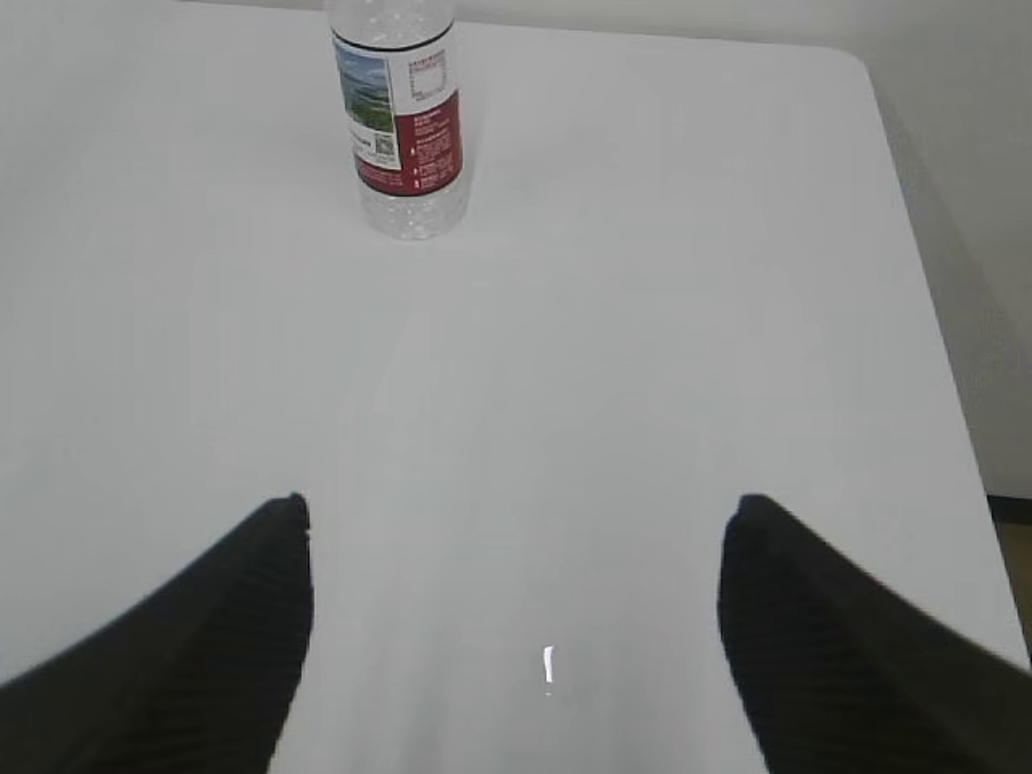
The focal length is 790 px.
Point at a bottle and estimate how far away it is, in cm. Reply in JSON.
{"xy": [395, 52], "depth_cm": 37.8}
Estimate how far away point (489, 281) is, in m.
0.46
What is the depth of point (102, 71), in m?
0.57
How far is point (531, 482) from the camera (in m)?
0.38
